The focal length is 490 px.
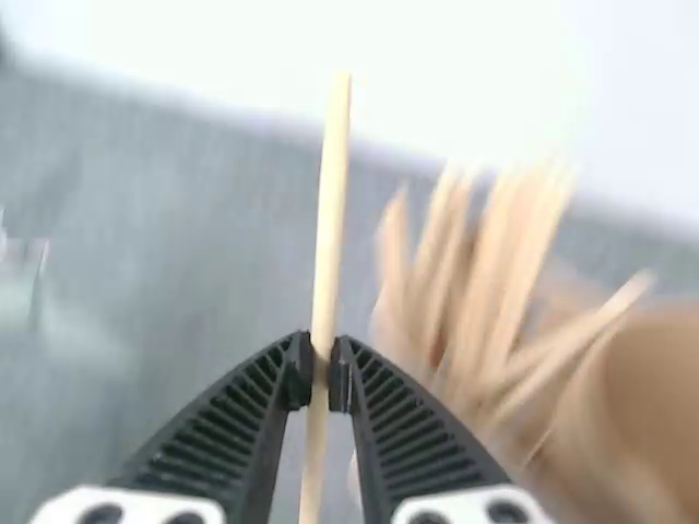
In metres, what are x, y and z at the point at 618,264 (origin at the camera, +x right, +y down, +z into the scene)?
(0.221, 0.002, 0.424)

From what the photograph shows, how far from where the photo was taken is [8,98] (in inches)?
19.96

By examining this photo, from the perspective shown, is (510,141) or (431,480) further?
(510,141)

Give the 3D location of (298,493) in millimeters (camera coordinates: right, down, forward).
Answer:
(-37, 138, 295)

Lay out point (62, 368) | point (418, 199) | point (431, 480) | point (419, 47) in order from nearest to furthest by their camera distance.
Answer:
1. point (431, 480)
2. point (62, 368)
3. point (419, 47)
4. point (418, 199)

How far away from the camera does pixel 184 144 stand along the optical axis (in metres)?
0.481

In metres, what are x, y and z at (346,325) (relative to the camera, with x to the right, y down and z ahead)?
(-0.010, 0.048, 0.369)

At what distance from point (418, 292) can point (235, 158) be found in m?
0.335

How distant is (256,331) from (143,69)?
12.14 inches

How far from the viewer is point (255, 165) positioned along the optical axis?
0.470 metres

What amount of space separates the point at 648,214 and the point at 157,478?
1.574 ft

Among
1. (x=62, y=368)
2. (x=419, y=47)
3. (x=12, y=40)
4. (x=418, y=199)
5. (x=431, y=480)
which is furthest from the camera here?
(x=12, y=40)

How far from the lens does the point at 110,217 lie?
1.372 feet

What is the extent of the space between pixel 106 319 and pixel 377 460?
0.330m

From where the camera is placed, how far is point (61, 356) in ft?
1.116

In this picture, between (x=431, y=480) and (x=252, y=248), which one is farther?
(x=252, y=248)

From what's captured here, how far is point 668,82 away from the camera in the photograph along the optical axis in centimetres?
36.5

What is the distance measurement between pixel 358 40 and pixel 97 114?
0.281 metres

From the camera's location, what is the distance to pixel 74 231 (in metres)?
0.406

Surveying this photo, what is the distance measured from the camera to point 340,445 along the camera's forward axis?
31.5 centimetres

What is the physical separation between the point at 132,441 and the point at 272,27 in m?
0.339

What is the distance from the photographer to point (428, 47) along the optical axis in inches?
15.62
